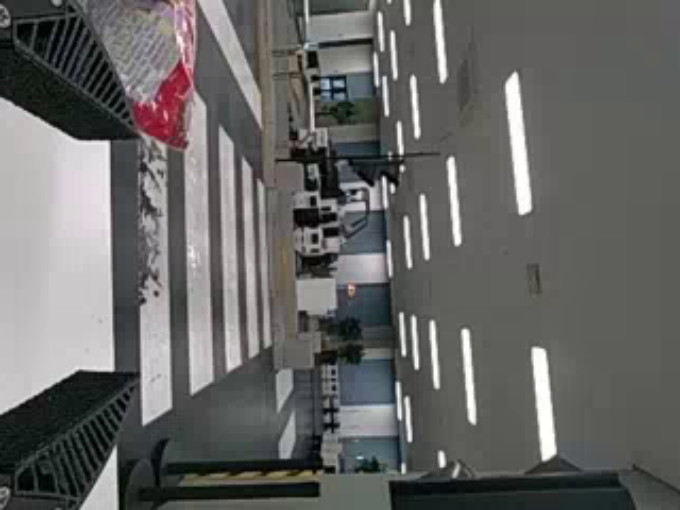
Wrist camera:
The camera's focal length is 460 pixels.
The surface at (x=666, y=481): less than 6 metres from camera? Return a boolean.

true

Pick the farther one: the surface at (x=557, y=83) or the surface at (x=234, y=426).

the surface at (x=234, y=426)

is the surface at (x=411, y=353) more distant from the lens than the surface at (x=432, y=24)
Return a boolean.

true

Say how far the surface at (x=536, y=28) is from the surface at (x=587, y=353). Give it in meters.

2.54 metres

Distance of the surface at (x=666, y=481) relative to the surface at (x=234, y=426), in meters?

3.08 metres

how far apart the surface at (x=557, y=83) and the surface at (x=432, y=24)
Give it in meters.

4.51 metres

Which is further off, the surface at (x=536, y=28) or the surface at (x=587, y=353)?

the surface at (x=536, y=28)

